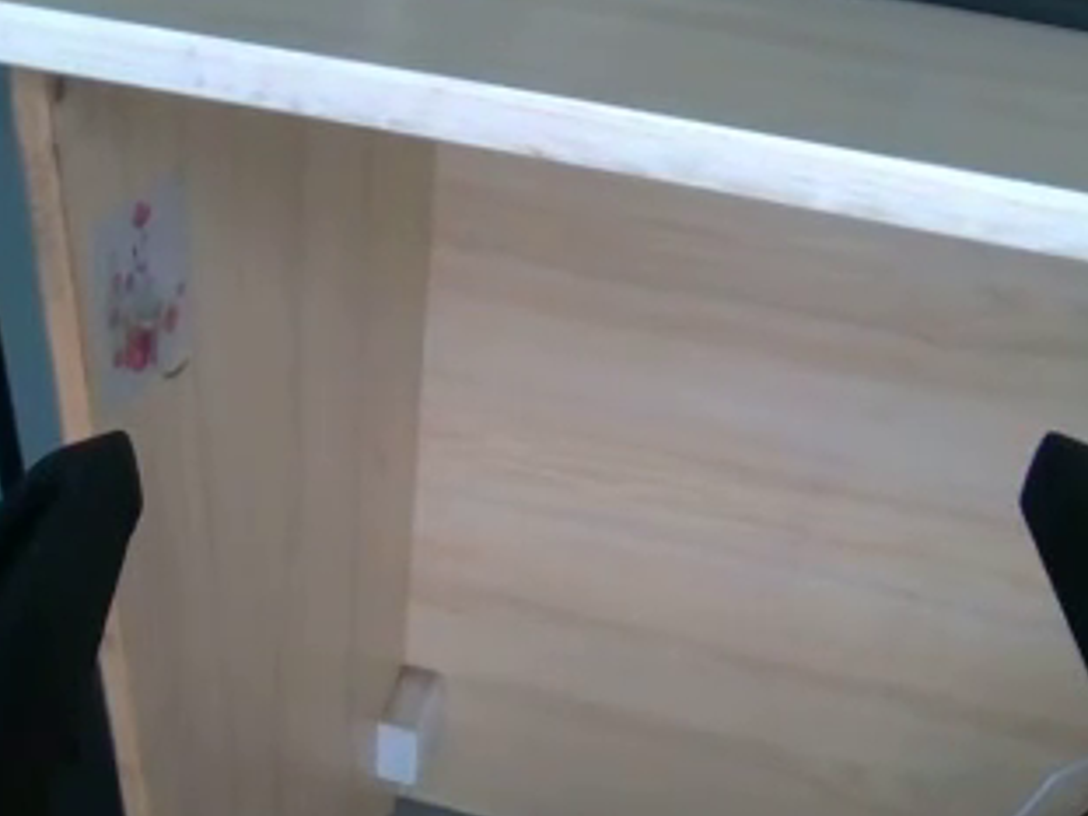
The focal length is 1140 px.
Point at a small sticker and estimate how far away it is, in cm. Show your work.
Position in the image: (138, 288)
Edge pixels: (138, 201), (138, 393)
Size in pixels = 393 − 201 = 192 px
Real size ≈ 8.4 cm
Depth = focal length × real size / size in pixels = 1140 × 8.4 / 192 = 49.9 cm
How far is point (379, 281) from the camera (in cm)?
74.7
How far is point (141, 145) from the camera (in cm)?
44.2
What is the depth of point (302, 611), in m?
0.776
